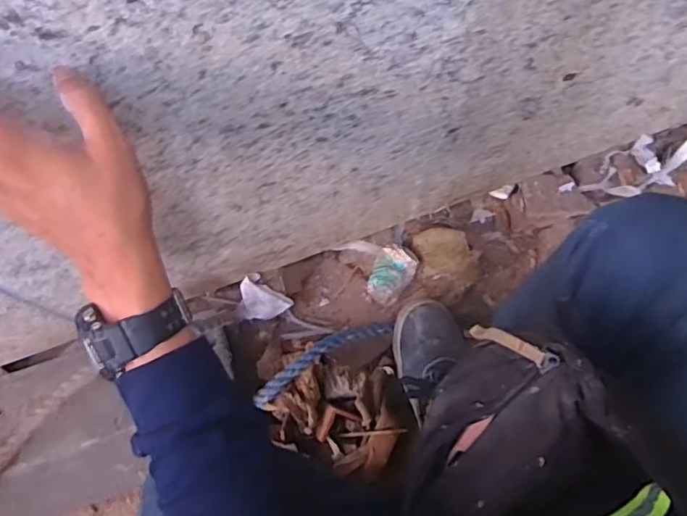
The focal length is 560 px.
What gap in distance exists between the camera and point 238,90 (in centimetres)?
43.6

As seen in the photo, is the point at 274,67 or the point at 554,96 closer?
the point at 274,67

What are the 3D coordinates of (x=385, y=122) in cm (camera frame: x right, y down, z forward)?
(4.3, -13.6, 56.4)

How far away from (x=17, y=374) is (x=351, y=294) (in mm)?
502

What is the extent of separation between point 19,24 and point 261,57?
156 mm

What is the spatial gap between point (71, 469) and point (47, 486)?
3.8 centimetres

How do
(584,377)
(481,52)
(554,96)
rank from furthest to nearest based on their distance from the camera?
(554,96), (481,52), (584,377)

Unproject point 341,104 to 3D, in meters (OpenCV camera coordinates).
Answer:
(-0.002, -0.139, 0.508)

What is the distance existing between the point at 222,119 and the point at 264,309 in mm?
438

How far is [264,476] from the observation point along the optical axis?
1.255 ft

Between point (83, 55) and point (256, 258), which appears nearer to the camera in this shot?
point (83, 55)

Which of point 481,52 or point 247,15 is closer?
point 247,15

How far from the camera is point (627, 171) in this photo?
2.920 ft

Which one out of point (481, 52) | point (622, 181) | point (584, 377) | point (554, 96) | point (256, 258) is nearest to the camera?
point (584, 377)

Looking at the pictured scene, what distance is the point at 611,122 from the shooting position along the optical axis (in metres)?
0.789

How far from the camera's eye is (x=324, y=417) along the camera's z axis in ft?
2.678

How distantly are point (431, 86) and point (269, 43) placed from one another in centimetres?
19.1

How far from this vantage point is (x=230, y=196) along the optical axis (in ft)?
1.943

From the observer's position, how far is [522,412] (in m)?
0.402

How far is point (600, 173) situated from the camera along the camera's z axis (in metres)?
0.896

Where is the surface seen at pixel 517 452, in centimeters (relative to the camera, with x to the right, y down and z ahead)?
(12.3, 13.8, 39.8)

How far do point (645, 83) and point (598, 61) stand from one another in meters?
0.144

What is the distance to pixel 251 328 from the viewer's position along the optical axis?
889 millimetres
